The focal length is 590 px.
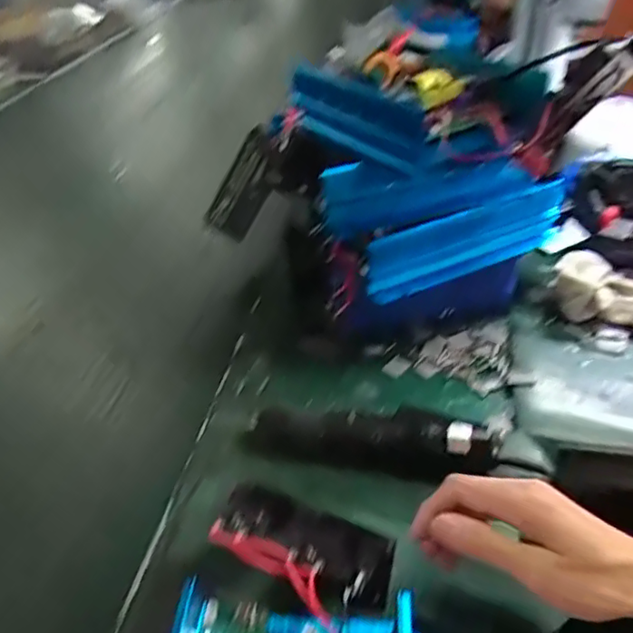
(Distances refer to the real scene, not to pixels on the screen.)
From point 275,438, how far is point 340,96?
0.298 m

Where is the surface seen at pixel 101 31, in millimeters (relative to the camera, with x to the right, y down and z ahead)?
(-646, -855, 1760)

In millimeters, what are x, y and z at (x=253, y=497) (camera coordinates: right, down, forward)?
(-45, 130, 423)

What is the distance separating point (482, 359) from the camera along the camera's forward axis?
0.582 m

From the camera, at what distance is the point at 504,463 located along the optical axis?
18.02 inches

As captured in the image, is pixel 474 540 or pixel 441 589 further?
pixel 441 589

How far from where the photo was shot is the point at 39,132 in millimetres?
2011

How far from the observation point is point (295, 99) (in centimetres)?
57.8

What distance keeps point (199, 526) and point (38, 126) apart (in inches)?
76.07

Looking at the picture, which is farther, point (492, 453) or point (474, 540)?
point (492, 453)

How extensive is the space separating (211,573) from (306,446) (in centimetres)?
11.7

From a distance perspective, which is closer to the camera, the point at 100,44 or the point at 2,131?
the point at 100,44

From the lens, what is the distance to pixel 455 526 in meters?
0.358

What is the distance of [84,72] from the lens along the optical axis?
6.141ft

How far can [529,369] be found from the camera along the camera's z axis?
0.561m

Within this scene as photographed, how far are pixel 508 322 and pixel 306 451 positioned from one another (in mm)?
270

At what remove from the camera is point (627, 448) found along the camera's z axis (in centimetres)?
48.8

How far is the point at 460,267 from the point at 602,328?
0.158 metres

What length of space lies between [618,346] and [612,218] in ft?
0.497

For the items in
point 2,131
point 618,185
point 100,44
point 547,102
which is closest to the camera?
point 547,102

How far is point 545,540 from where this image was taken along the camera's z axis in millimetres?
343

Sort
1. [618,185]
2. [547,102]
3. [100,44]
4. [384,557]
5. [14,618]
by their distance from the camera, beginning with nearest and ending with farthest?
[384,557], [547,102], [14,618], [618,185], [100,44]

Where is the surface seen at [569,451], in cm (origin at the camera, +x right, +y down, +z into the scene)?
(21.2, 11.3, 49.3)
